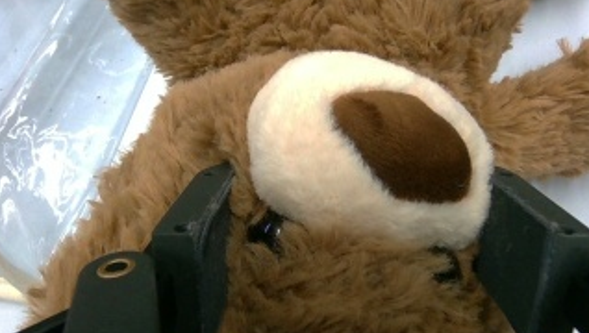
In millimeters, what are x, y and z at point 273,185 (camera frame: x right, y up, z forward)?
(-4, -4, 84)

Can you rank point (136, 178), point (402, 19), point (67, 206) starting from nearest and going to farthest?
point (136, 178), point (402, 19), point (67, 206)

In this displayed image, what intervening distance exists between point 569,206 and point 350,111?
143 mm

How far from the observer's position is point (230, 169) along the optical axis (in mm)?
91

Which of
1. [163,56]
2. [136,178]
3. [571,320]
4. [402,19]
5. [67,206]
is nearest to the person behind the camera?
[571,320]

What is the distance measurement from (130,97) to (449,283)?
236 millimetres

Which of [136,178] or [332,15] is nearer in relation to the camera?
[136,178]

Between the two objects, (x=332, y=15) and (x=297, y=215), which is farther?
(x=332, y=15)

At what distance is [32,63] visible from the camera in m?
0.300

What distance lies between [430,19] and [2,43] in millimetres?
334

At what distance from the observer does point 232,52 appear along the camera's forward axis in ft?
0.482

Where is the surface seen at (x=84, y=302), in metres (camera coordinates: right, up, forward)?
(-0.030, -0.020, 0.059)

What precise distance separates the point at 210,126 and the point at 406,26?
6.9 cm

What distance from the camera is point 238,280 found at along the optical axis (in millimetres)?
85

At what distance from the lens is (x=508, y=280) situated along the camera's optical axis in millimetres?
76

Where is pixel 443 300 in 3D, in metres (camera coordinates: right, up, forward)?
(0.032, -0.029, 0.084)

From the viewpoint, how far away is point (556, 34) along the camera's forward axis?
209 mm

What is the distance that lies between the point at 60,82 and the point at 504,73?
0.930 ft

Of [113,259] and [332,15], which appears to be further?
[332,15]

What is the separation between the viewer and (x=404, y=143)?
0.080m

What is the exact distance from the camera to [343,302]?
0.082 metres

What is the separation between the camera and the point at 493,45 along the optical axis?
0.136 m
